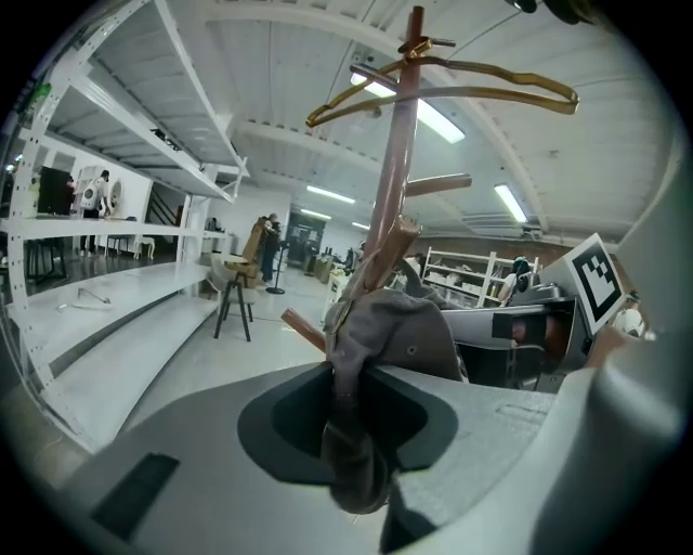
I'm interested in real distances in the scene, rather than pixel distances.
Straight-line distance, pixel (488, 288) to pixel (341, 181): 4.26 m.
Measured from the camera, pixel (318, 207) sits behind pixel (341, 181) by 1.23 m.
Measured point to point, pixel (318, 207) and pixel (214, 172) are 3.58 m apart.
